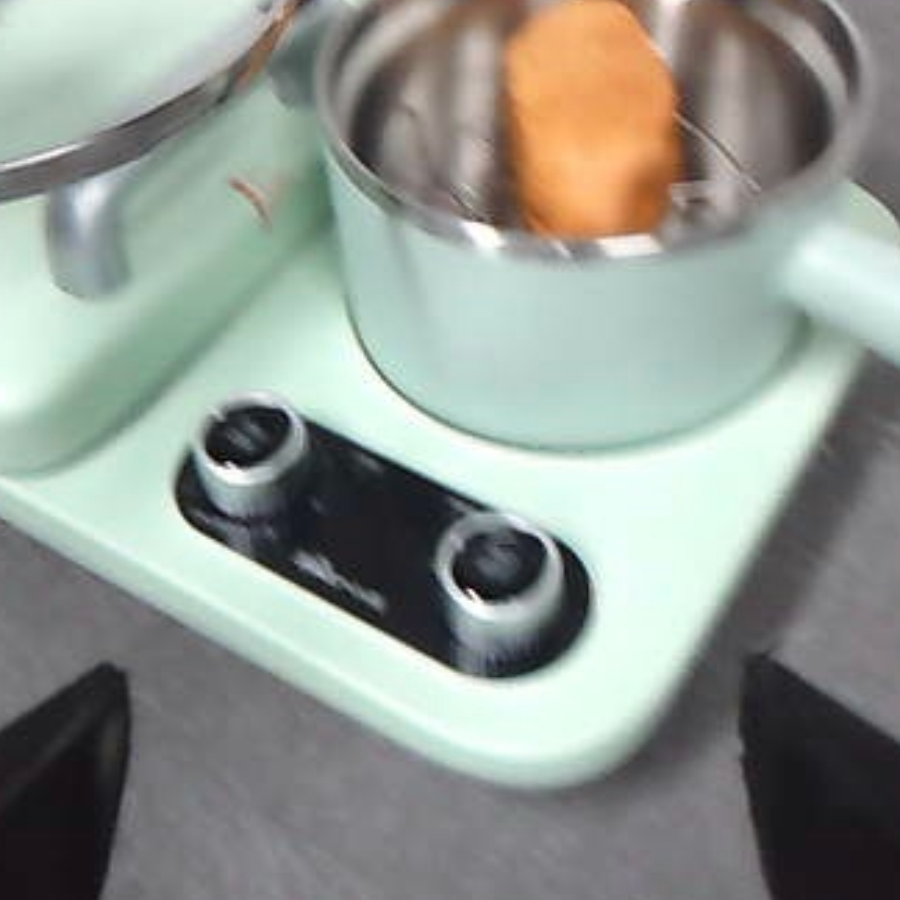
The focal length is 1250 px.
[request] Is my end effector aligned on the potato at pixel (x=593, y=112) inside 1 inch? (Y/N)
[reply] N.
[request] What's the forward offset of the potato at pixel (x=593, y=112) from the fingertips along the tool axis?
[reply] 258 millimetres.
